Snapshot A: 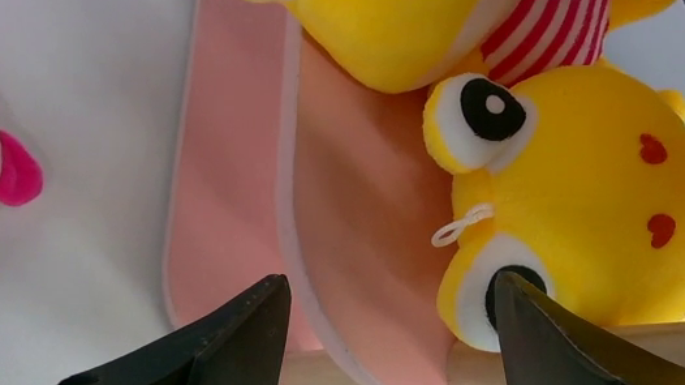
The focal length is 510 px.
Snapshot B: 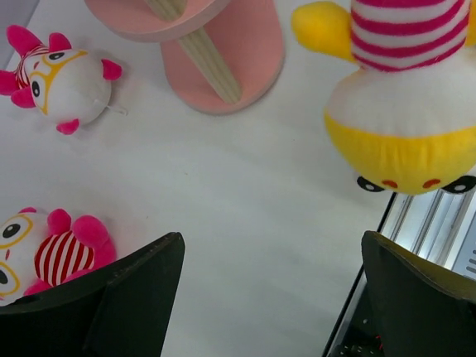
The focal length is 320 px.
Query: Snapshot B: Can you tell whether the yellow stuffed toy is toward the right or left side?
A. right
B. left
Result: A. right
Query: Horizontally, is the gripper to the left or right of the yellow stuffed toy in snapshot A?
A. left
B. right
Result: A. left
